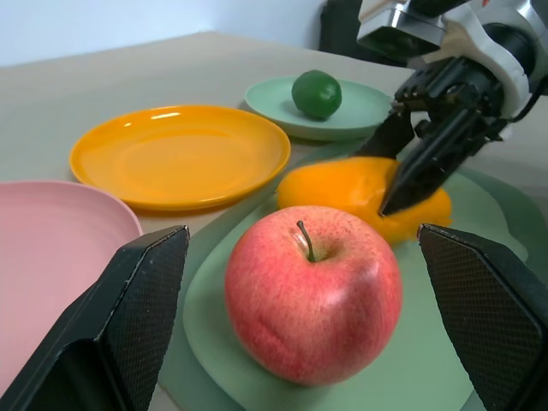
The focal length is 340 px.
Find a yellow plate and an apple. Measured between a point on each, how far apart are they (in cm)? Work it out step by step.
Yellow plate: at (180, 157), depth ≈ 31.7 cm
Apple: at (314, 293), depth ≈ 11.6 cm
Difference in the image plane ≈ 12.8 cm
Depth difference = 31.7 − 11.6 = 20.1 cm
Total distance = √(difference in the image plane² + depth difference²) = √(12.8² + 20.1²) = 23.8 cm
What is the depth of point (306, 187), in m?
0.210
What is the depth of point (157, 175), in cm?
29.0
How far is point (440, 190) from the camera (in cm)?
20.7
